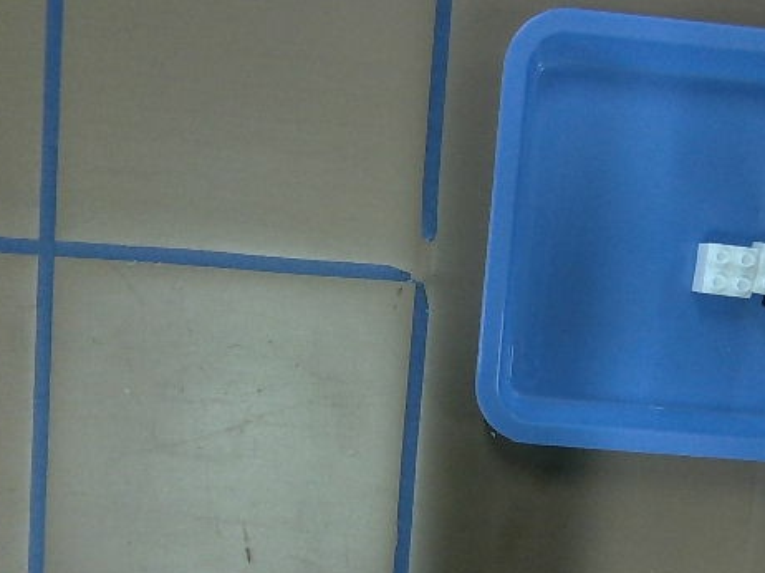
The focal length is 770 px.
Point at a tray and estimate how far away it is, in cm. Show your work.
Location: (656, 138)
Edges: (724, 457), (760, 30)
Apparent size = sqrt((760 - 724)**2 + (457 - 30)**2) = 429 px
Real size ~ 26.5 cm
Depth = focal length * real size / apparent size = 770 * 26.5 / 429 = 47.6 cm
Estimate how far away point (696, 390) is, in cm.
51.6
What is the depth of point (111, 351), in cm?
49.8
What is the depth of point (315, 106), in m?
0.489
